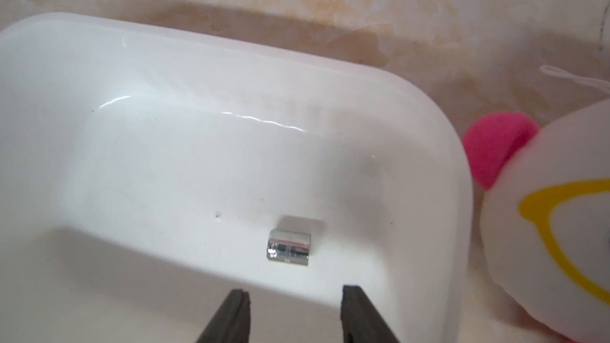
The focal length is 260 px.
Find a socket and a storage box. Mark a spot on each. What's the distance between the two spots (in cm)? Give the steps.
Socket: pixel (290, 247), depth ~ 15.7 cm
Storage box: pixel (41, 94), depth ~ 16.0 cm
Gap across the image ~ 17.8 cm
Depth gap = 16.0 - 15.7 = 0.3 cm
Total distance = sqrt(gap across the image**2 + depth gap**2) = sqrt(17.8**2 + 0.3**2) = 17.8 cm
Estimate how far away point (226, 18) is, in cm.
19.3
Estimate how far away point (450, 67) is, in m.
0.17
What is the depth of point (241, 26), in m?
0.19
